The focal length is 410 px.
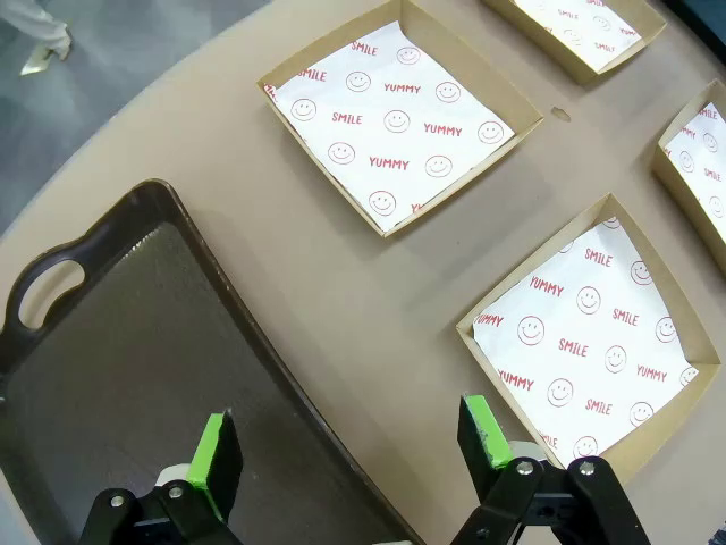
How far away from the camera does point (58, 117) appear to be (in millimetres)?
1217

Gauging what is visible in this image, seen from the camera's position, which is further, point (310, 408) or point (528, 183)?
point (528, 183)

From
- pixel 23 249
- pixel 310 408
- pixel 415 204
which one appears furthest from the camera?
pixel 23 249

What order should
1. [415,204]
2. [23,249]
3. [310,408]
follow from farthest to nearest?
1. [23,249]
2. [415,204]
3. [310,408]

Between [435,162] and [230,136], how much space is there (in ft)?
0.490

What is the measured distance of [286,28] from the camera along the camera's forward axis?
0.978 ft

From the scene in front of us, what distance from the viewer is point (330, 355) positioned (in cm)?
24.9

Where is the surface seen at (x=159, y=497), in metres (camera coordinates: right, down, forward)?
(-0.049, 0.054, 0.085)

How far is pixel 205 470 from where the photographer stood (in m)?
0.097

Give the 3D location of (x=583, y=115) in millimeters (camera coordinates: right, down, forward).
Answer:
(173, -126, 262)

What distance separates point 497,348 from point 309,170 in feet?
0.554

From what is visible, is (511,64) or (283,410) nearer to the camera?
(283,410)

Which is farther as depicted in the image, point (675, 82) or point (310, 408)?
point (675, 82)

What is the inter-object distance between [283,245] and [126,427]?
17.2 centimetres

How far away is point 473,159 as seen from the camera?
25.7 centimetres

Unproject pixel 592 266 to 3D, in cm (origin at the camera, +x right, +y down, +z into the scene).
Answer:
(15.7, -1.0, 24.2)

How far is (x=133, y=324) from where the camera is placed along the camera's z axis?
0.261m

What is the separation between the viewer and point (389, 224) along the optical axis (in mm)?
253

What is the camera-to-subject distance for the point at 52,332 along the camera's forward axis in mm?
269

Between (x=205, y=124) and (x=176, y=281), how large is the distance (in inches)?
4.87

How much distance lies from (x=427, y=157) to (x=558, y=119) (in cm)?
11.0

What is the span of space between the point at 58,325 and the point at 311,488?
9.21 inches

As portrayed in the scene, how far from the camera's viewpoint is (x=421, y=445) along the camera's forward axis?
0.770 feet
